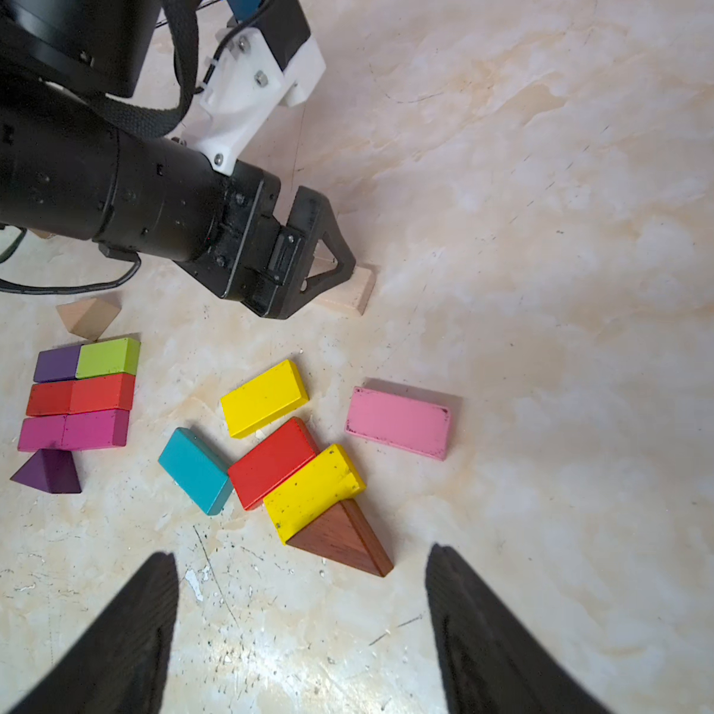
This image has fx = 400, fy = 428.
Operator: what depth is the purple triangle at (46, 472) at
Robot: Roughly 33.3cm.
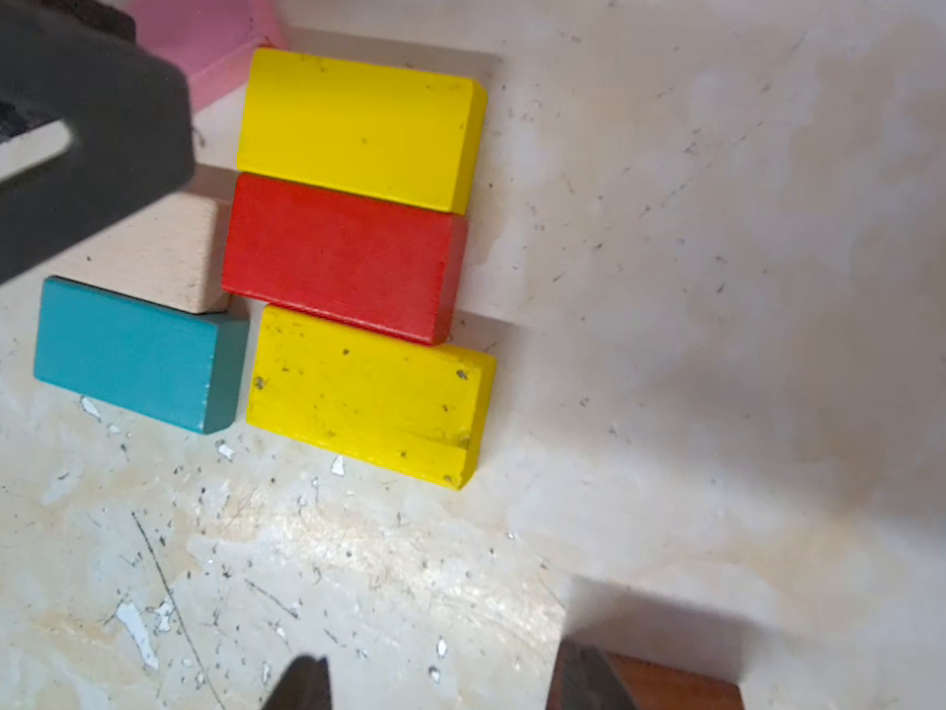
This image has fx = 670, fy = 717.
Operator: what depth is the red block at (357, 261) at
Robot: Roughly 16.7cm.
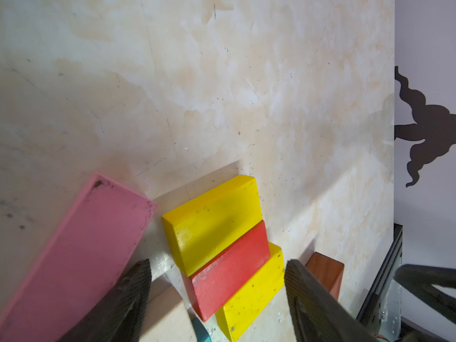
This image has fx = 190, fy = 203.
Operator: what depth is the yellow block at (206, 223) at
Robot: Roughly 10.1cm.
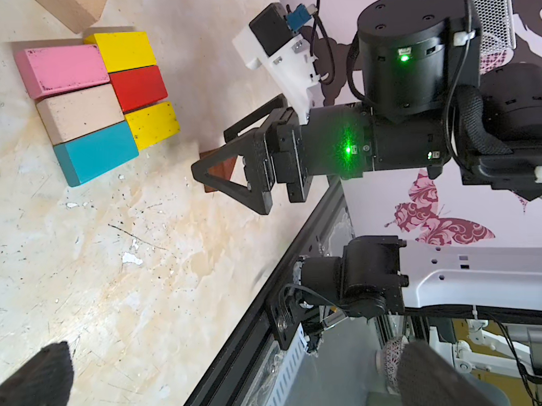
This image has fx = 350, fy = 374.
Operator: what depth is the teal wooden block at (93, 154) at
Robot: Roughly 25.7cm.
